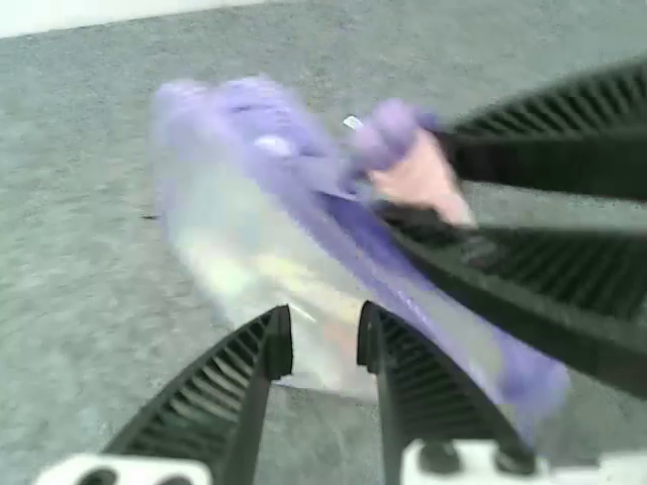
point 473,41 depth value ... 43.5 centimetres
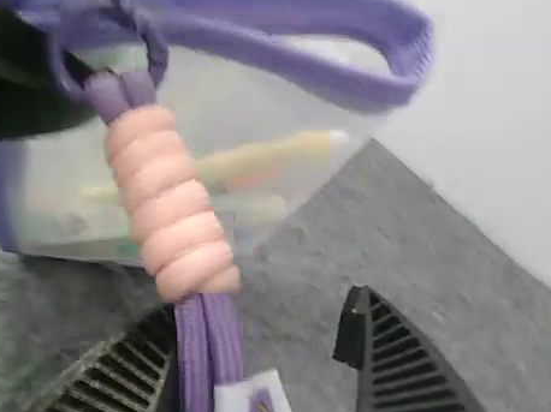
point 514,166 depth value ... 46.0 centimetres
